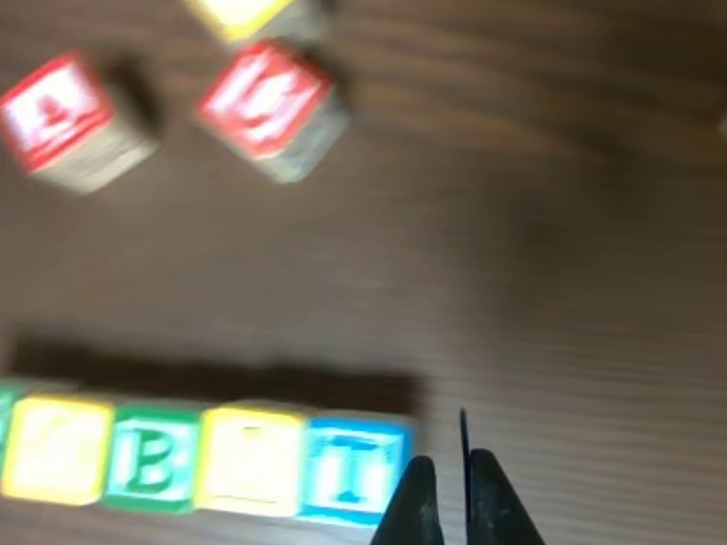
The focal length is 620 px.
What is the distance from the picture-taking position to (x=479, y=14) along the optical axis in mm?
227

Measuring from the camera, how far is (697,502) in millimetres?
191

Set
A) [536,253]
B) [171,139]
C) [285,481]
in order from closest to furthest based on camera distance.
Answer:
[285,481], [536,253], [171,139]

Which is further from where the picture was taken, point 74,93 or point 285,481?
point 74,93

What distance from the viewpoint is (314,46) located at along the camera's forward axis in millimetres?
236

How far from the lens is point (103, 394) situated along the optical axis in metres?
0.23

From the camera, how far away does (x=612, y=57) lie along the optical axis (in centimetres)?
21.6

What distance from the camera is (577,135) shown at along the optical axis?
21.4 centimetres

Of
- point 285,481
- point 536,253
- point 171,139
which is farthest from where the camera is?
point 171,139

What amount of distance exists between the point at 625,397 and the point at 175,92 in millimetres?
198

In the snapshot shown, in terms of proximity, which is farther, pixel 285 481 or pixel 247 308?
pixel 247 308

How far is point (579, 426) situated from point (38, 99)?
0.21 metres

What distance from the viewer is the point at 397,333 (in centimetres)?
21.6

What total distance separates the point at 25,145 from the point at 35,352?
7.5 centimetres

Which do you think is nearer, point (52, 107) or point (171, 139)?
point (52, 107)

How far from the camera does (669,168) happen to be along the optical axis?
20.7 centimetres

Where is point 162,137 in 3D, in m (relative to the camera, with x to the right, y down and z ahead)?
(-0.074, -0.050, 0.241)

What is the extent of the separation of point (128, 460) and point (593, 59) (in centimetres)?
20.6

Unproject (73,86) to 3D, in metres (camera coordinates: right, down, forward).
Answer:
(-0.094, -0.061, 0.214)

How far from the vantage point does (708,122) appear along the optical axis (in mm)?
207

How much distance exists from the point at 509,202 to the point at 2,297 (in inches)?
7.45

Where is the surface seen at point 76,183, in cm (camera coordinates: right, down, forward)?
(-10.1, -3.2, 23.2)

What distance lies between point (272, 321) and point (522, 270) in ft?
0.30
